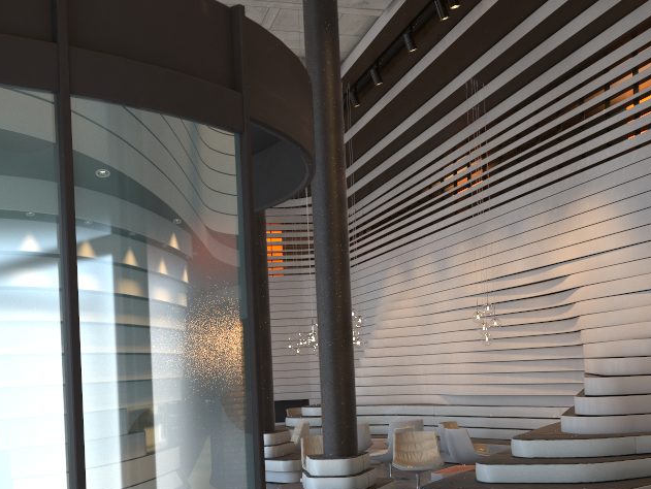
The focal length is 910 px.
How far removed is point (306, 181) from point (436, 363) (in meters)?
12.4

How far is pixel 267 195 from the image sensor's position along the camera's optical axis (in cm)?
446

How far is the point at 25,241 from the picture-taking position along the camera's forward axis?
7.54ft

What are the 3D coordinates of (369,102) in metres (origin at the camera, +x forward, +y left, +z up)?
(15.22, -0.74, 2.30)

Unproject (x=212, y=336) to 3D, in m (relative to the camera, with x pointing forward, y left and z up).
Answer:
(2.64, 0.33, -0.27)

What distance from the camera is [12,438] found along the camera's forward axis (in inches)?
87.0

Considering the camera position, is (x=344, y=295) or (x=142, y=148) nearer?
(x=142, y=148)

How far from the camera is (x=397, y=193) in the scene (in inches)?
721

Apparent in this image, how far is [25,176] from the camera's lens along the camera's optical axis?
2325mm

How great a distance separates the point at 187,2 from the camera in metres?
2.75

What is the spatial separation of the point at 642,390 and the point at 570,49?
15.5 ft

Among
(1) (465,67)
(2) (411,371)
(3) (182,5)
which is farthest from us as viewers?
(2) (411,371)

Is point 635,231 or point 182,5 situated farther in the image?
point 635,231

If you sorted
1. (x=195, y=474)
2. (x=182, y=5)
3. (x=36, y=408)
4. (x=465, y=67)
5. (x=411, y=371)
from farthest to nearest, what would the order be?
(x=411, y=371) → (x=465, y=67) → (x=182, y=5) → (x=195, y=474) → (x=36, y=408)

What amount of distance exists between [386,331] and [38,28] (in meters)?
15.3

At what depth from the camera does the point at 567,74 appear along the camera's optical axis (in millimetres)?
11715

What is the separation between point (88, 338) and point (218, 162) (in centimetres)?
69

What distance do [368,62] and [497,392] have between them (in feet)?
17.7

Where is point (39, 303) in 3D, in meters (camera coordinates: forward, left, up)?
(2.30, 0.71, -0.15)

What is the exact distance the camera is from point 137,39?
259 centimetres

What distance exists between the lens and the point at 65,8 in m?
2.43

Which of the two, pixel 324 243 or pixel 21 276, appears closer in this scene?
pixel 21 276

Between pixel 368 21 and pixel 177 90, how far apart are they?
998cm
